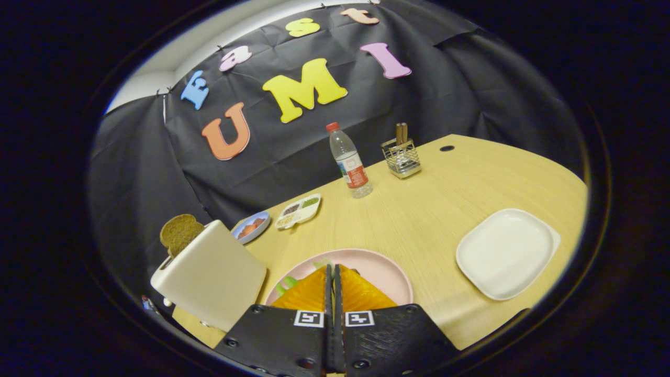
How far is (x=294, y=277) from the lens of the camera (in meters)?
0.24

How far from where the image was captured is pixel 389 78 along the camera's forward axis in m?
0.64

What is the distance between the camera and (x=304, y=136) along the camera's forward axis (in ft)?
2.50

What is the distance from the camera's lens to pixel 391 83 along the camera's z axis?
2.131 feet

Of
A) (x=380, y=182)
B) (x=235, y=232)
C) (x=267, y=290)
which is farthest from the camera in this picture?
(x=235, y=232)

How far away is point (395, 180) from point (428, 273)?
353mm

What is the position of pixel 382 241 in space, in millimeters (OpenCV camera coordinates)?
(75, 101, 276)

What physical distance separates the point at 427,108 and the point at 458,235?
0.81 m

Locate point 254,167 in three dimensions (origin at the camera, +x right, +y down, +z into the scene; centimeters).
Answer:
(-44.7, -14.3, 79.1)

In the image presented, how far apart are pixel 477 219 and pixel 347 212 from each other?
30.8cm

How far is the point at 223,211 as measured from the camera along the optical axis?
33.19 inches

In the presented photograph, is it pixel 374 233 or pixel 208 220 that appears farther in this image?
pixel 208 220

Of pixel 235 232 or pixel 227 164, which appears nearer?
pixel 235 232

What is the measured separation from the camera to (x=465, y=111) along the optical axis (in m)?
0.64

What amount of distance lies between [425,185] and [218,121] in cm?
105.0

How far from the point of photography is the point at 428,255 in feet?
0.66

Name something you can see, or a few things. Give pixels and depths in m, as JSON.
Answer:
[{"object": "pink plate", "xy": [384, 267], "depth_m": 0.198}, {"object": "toaster", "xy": [212, 272], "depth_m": 0.166}]

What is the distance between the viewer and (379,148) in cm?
79.1
